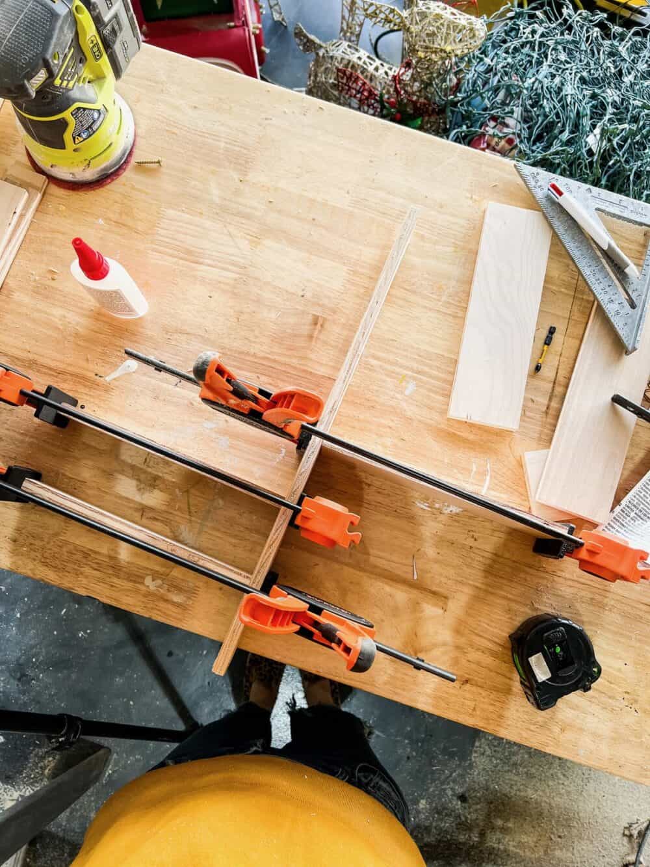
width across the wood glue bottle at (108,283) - 46 mm
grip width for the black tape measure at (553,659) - 85 mm
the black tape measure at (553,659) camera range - 728 mm
